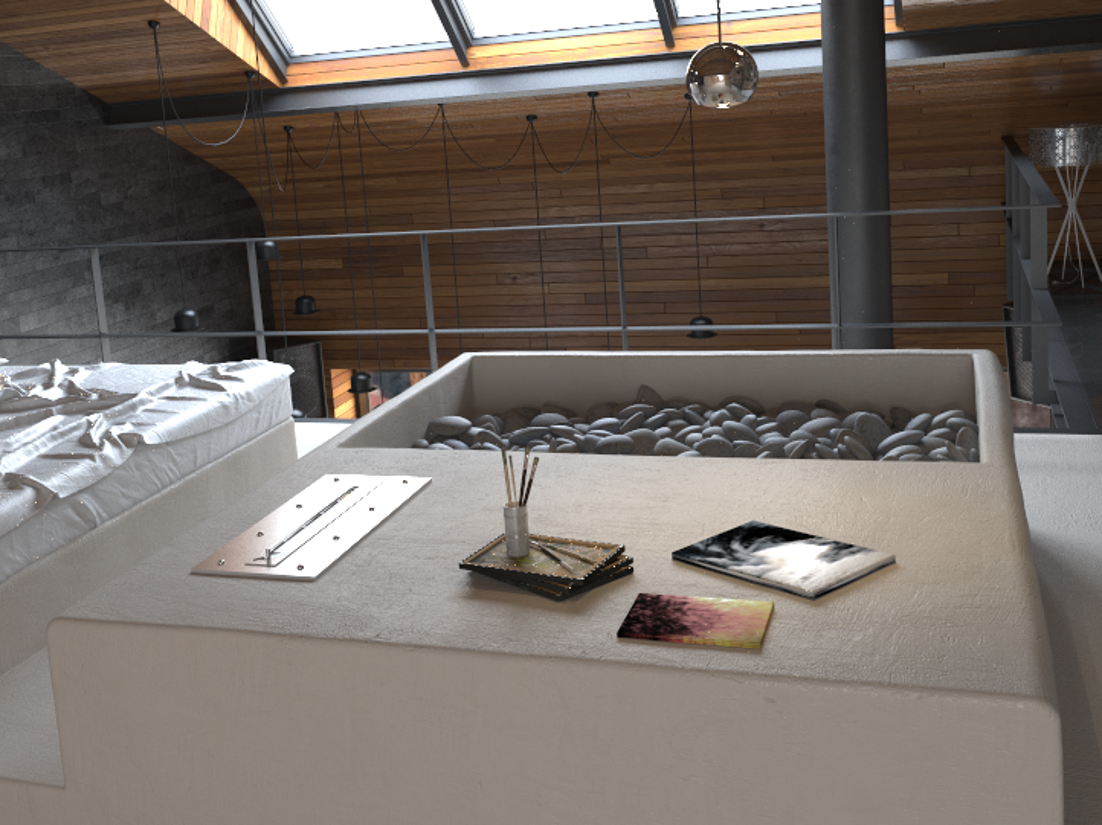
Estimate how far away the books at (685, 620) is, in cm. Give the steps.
Endpoints: (626, 616), (767, 625)
Physical size ≈ 25.6 cm
Size in the image = √((767 - 626)² + (625 - 616)²) = 141 px
Focal length ≈ 1350 px
Depth = focal length · physical size / size in the image = 1350 · 25.6 / 141 = 245.1 cm
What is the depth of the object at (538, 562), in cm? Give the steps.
Endpoints: (461, 566), (623, 546)
Physical size ≈ 33.1 cm
Size in the image = √((623 - 461)² + (566 - 546)²) = 163 px
Depth = focal length · physical size / size in the image = 1350 · 33.1 / 163 = 274.1 cm
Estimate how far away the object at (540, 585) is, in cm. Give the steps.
Endpoints: (469, 571), (631, 562)
Physical size ≈ 33.0 cm
Size in the image = √((631 - 469)² + (571 - 562)²) = 162 px
Depth = focal length · physical size / size in the image = 1350 · 33.0 / 162 = 275.0 cm
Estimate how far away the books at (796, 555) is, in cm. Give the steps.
Endpoints: (673, 552), (893, 562)
Physical size ≈ 44.2 cm
Size in the image = √((893 - 673)² + (562 - 552)²) = 220 px
Depth = focal length · physical size / size in the image = 1350 · 44.2 / 220 = 271.2 cm
